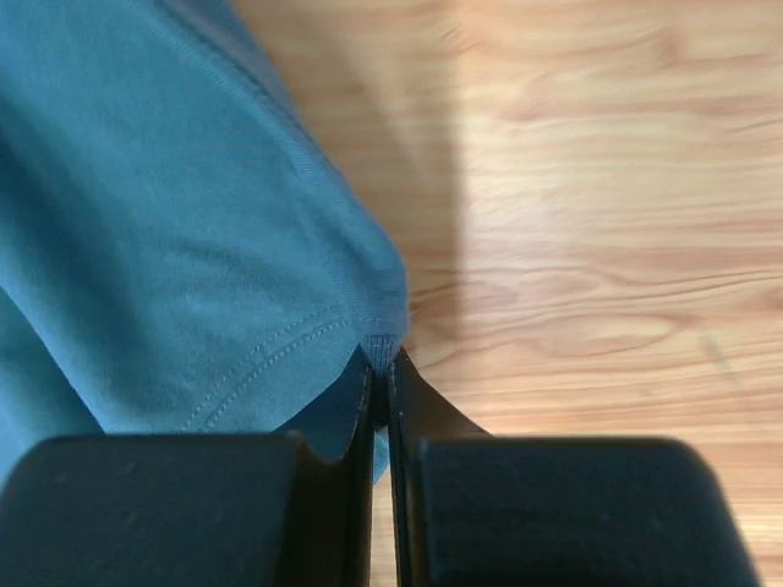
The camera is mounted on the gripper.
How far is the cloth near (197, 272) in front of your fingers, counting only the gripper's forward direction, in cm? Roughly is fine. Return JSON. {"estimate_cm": 2}
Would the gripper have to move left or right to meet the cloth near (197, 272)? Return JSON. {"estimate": "left"}
